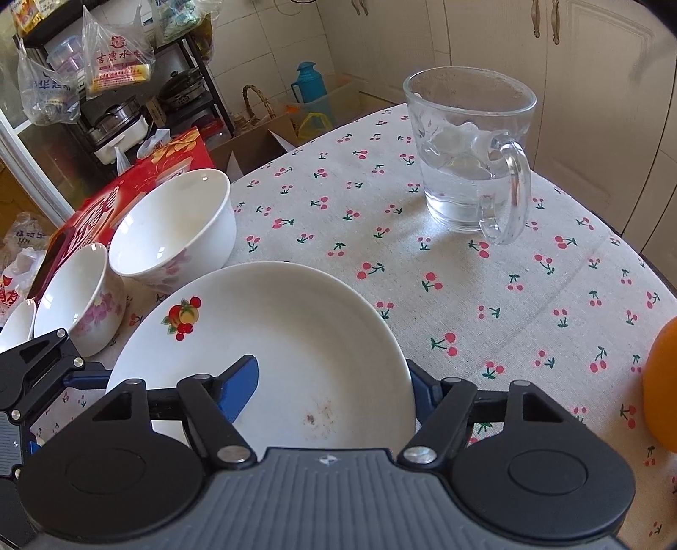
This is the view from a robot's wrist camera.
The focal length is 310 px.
**Question:** Pick the farther one: the point at column 353, row 37 or the point at column 178, row 353.
**Answer:** the point at column 353, row 37

**Question:** What distance is there between the point at column 352, row 152 and the point at column 178, row 353 in cm? A rough figure will do. Write numbers in words.
**Answer:** twenty-four centimetres

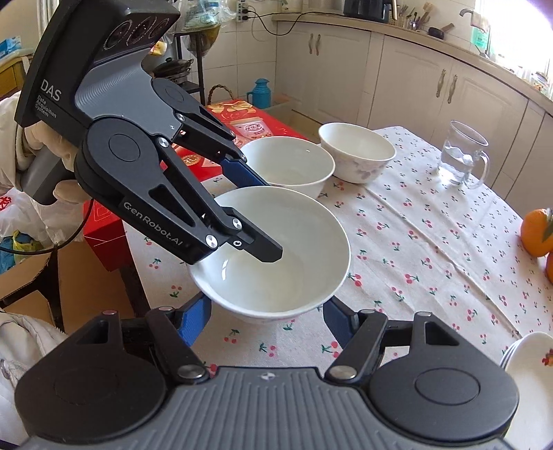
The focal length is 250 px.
**Question:** Pick the farther one: the point at column 370, row 135 or the point at column 100, row 60.
**Answer:** the point at column 370, row 135

**Question:** What distance is there between the point at column 370, row 135 and the point at column 100, row 60 in cm? A rough figure will do. Write numbers in words.
**Answer:** thirty-six centimetres

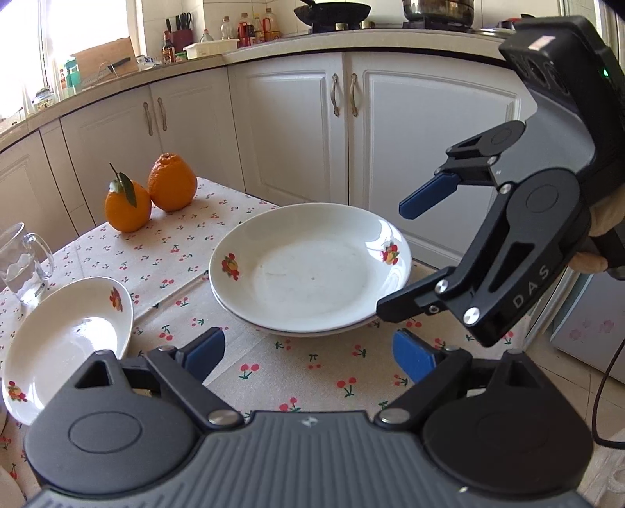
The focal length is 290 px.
**Question:** Pick the farther one: the point at column 156, row 167 or the point at column 375, row 364.
**Answer:** the point at column 156, row 167

**Question:** What distance is there between the point at column 94, row 348 and the point at column 194, row 369 in cm? A rough figure will do. Write numbers in words.
**Answer:** twenty-one centimetres

